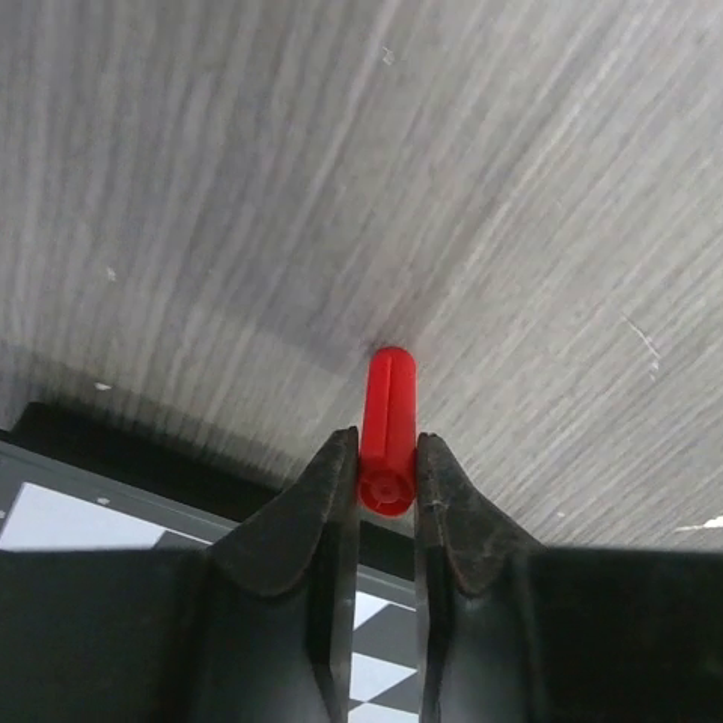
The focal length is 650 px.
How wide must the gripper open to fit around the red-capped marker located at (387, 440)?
I'd estimate 11mm.
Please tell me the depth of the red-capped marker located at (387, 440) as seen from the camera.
Close to 129mm.
